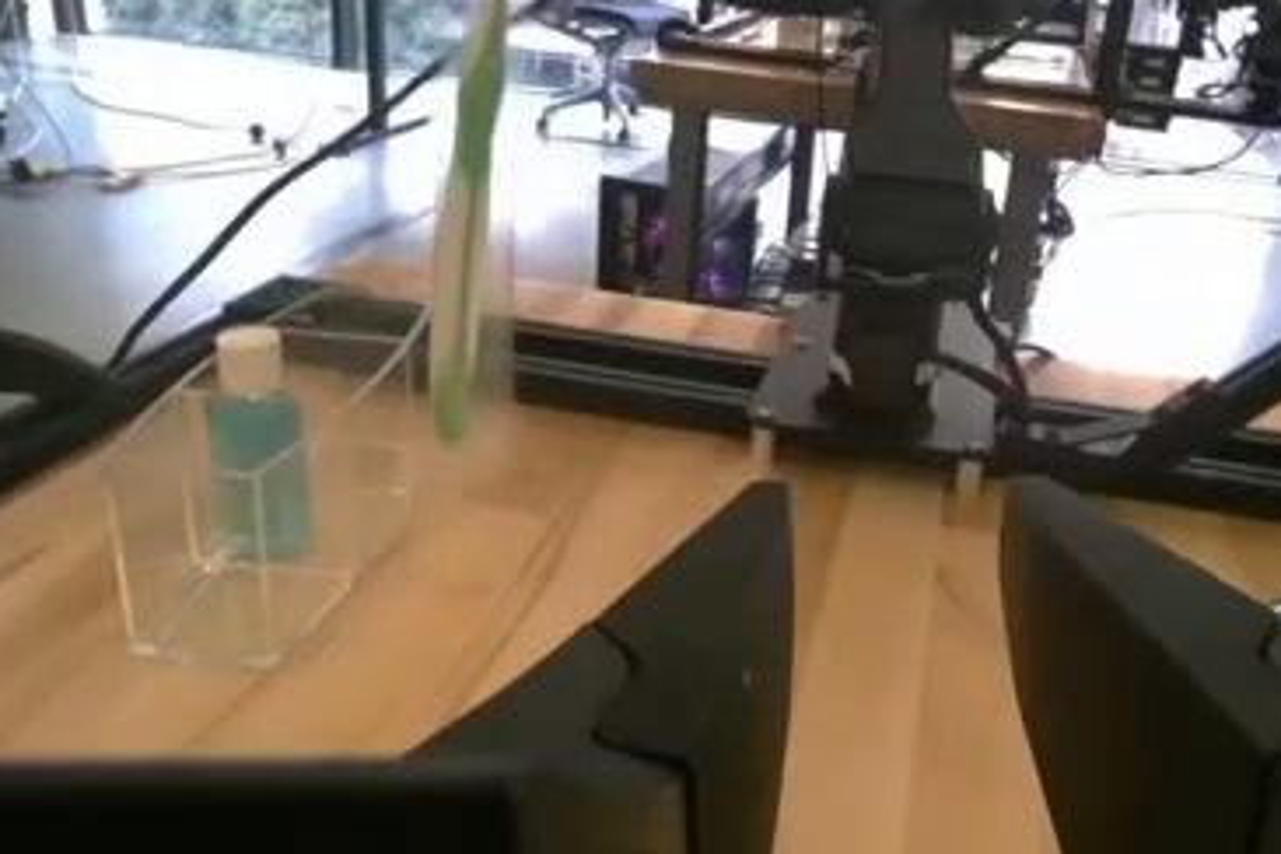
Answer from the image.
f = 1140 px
The small blue bottle at [257, 439] has a width of 0.034 meters.
In the real world, the longest dimension of the small blue bottle at [257, 439] is about 0.093 meters.
Seen from the camera, the small blue bottle at [257, 439] lies at a depth of 0.426 meters.
